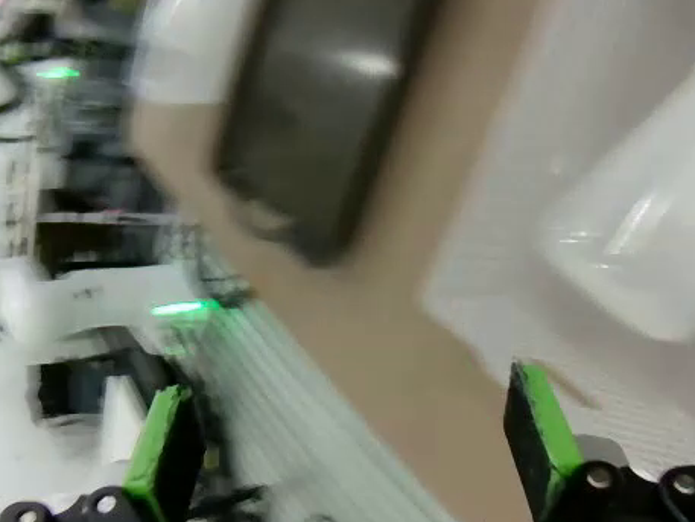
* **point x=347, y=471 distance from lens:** 75 centimeters.
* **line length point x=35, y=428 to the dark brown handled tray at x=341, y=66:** 326 centimeters.
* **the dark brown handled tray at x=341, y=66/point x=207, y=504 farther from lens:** Point x=207, y=504.
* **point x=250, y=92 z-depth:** 65 centimeters.
